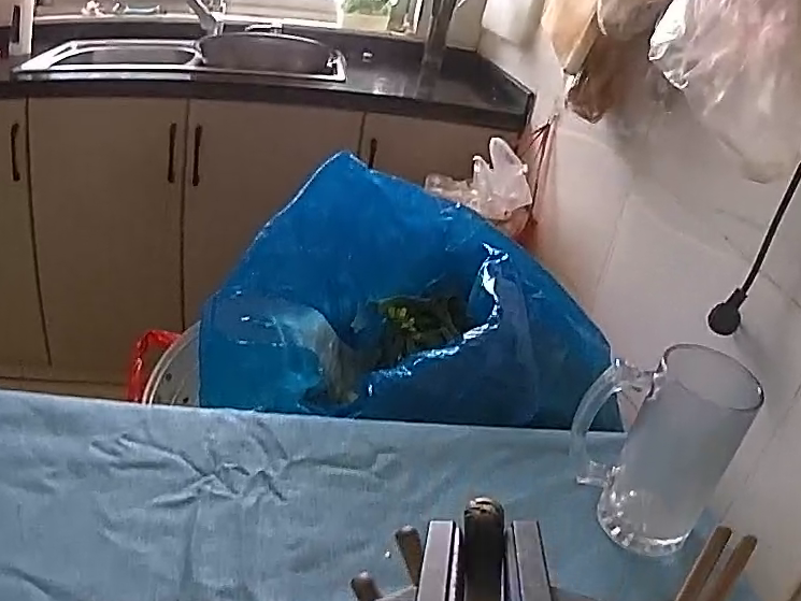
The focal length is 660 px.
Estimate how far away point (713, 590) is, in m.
0.237
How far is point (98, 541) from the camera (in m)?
0.377
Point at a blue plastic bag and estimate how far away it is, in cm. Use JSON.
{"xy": [289, 332], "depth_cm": 71.0}
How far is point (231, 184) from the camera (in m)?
1.286
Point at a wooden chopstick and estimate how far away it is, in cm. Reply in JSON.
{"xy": [690, 589], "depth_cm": 24.2}
